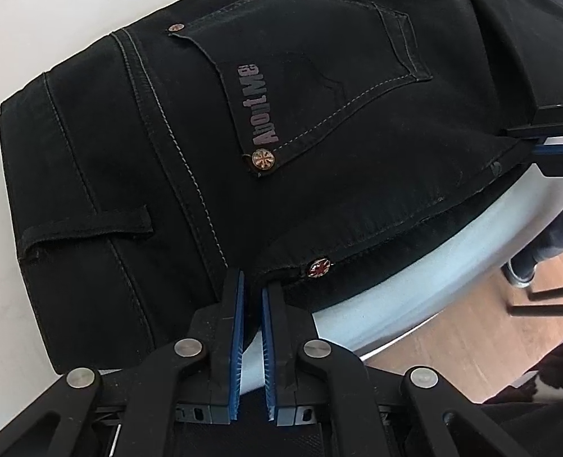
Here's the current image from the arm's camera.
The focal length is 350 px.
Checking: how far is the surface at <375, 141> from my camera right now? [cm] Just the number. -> 15.8
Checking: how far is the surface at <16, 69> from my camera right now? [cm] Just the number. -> 25.8
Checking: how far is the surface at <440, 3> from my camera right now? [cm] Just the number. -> 19.5
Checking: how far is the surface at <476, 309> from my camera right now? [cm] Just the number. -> 91.0
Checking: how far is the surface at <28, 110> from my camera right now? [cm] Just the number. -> 15.0
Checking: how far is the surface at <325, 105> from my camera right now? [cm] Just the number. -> 16.5
